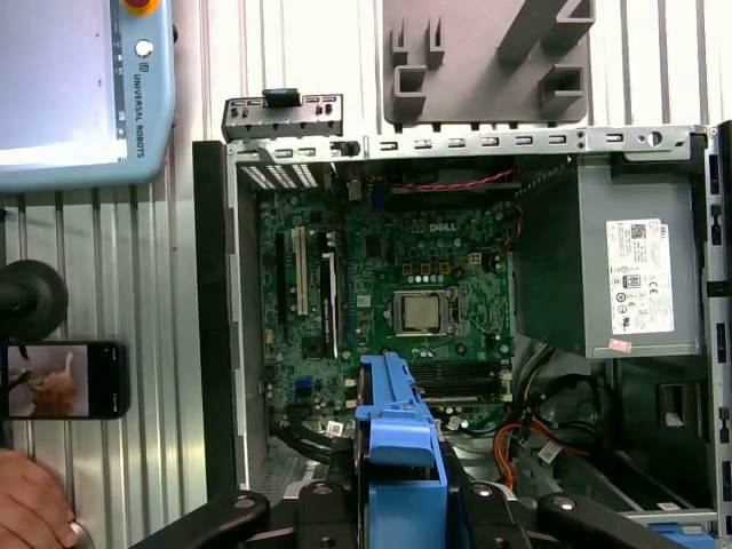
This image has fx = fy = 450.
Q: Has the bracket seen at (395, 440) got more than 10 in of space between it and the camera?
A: No
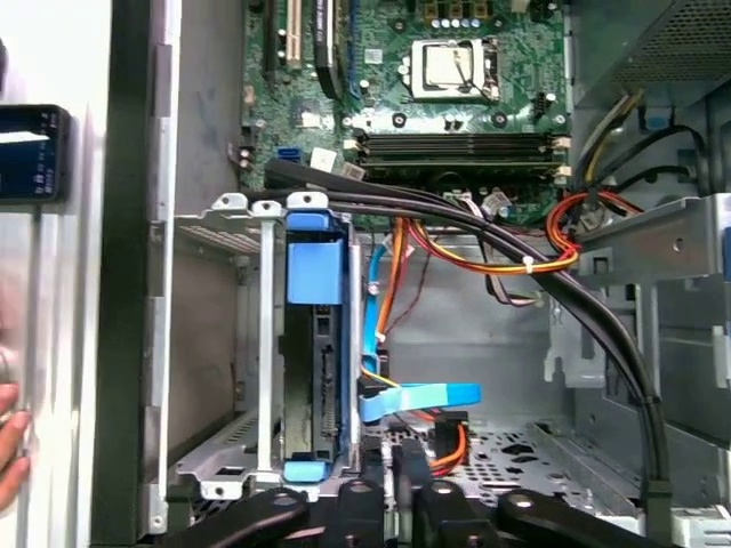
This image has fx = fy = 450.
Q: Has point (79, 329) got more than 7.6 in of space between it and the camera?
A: Yes
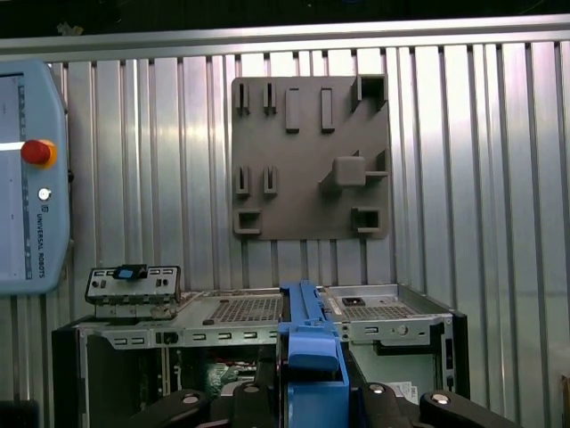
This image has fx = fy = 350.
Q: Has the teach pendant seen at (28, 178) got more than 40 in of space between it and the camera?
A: No
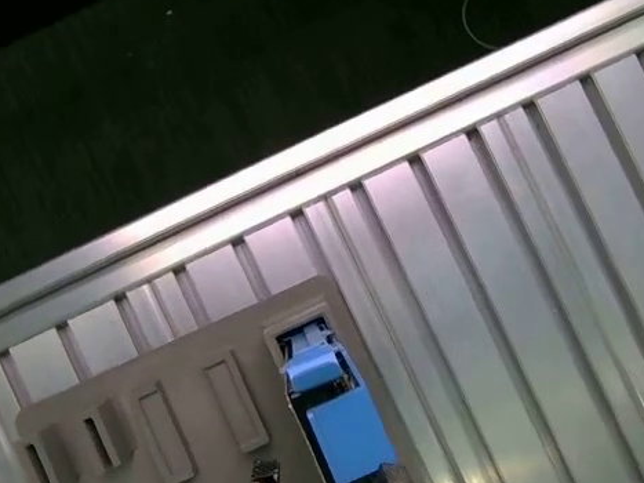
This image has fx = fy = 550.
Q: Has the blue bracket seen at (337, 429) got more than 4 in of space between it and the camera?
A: Yes
